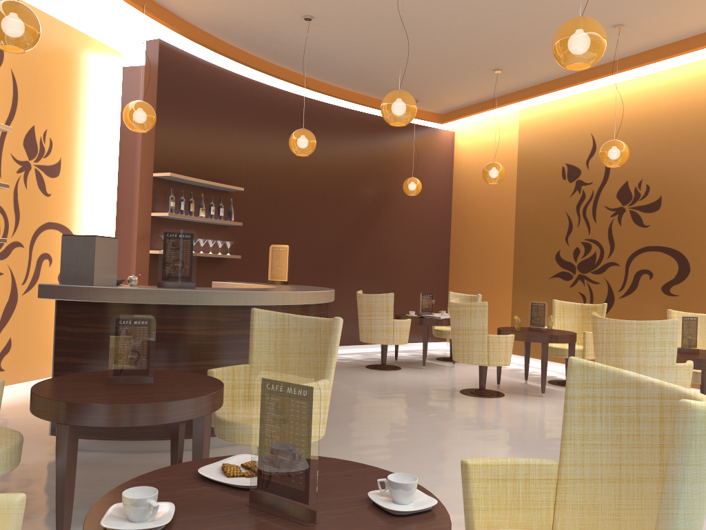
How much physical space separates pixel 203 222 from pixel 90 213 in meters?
1.29

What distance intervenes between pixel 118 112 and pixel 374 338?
166 inches

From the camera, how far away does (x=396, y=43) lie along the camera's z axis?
727 centimetres

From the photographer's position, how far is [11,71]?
19.5ft

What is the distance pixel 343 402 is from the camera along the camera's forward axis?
19.4 ft

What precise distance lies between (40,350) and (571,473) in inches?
235

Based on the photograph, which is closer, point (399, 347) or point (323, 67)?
point (323, 67)

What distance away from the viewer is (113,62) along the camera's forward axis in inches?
287

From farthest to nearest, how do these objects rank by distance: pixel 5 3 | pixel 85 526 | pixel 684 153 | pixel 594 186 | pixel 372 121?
pixel 372 121 > pixel 594 186 > pixel 684 153 > pixel 5 3 > pixel 85 526

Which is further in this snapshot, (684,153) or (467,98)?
(467,98)

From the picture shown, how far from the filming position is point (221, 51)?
742cm

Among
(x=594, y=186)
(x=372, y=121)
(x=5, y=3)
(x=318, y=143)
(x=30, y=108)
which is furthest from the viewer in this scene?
(x=372, y=121)

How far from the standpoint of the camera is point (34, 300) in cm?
631

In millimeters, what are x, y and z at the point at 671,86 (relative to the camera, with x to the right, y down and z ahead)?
(3837, -2145, 7357)

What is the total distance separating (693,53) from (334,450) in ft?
19.6

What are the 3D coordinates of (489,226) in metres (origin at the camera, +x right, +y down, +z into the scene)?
(2.22, -0.62, 9.92)

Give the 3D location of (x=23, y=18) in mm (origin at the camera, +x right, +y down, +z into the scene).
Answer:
(-1905, -1422, 3538)

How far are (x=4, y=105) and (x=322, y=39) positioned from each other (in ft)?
11.4

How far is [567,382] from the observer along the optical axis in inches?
79.4

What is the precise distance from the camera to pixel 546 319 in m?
7.00

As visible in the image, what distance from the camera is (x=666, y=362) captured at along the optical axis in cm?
460

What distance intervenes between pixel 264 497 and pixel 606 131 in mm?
7872

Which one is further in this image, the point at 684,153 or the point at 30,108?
the point at 684,153
